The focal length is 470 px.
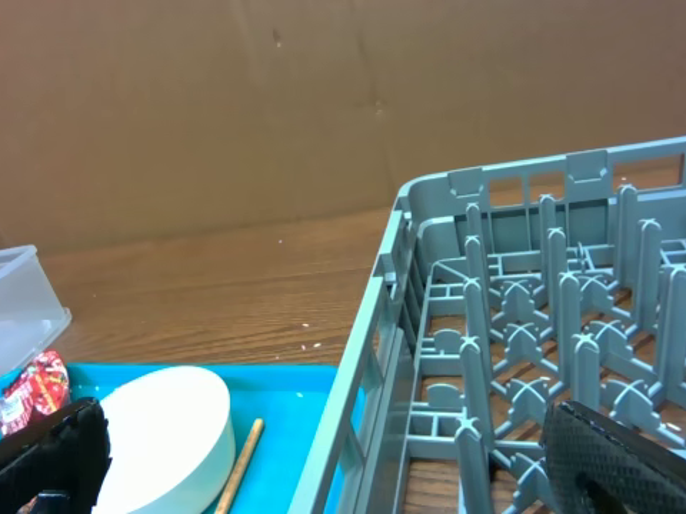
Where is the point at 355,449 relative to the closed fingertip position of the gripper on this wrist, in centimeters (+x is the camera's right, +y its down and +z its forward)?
(0.9, 5.1, 11.2)

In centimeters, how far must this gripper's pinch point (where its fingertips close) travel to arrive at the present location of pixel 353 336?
14.7

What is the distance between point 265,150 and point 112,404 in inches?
16.10

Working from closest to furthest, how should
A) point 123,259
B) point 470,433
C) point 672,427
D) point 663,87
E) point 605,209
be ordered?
point 470,433, point 672,427, point 605,209, point 663,87, point 123,259

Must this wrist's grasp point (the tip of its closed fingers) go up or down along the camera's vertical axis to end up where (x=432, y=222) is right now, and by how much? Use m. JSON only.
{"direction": "up", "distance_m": 0.066}

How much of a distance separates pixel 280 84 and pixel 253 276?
0.248m

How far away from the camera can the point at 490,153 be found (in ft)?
1.886

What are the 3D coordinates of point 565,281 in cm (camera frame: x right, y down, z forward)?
(11.9, 1.4, 25.3)

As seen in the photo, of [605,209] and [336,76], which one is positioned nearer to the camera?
[605,209]

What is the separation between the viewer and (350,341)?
238mm

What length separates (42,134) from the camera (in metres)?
0.728

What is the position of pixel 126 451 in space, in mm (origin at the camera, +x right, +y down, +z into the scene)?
(-138, 124, 288)

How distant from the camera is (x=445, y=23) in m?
0.514

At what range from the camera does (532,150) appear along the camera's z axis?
0.562 metres

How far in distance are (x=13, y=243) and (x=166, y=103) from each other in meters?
0.509

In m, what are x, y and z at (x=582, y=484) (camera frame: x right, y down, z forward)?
(0.043, 0.041, 0.084)

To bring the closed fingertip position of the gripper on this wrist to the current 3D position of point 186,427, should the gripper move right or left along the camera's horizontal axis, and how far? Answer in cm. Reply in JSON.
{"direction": "left", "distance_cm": 9.8}

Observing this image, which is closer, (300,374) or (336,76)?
(300,374)

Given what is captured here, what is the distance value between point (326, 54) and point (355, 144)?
116 millimetres

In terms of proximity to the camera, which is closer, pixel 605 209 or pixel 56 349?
pixel 605 209

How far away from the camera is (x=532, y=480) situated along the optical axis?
0.223 meters

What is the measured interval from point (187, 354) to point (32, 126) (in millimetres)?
541

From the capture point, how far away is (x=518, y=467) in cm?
24.8

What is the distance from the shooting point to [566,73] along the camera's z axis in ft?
1.685

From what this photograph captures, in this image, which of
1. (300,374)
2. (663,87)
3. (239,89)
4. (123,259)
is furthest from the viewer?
(123,259)

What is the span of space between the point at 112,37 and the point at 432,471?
2.147ft

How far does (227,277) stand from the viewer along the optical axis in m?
0.575
